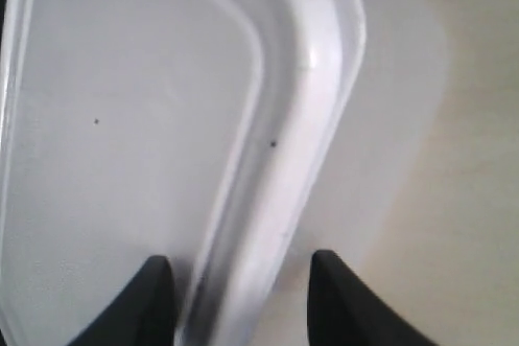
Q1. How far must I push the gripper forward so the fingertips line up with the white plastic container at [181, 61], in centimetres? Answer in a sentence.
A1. The gripper's remaining advance to be level with the white plastic container at [181, 61] is 1.5 cm.

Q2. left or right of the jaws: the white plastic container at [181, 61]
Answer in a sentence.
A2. Horizontally, the white plastic container at [181, 61] is offset from the gripper to the left.

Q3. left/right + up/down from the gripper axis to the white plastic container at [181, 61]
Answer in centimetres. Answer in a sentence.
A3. To line the gripper up with the white plastic container at [181, 61] in its own frame, it should move 1.3 cm left and 5.1 cm up.

